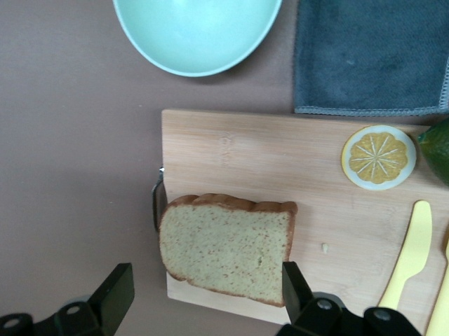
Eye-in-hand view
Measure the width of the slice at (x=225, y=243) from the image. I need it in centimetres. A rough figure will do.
14cm.
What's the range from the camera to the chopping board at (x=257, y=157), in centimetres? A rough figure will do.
26cm.
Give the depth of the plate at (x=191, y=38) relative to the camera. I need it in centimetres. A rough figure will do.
24cm.
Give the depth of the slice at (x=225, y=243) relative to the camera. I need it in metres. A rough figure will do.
0.28m.
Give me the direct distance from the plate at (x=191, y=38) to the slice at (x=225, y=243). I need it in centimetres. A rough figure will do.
20cm.
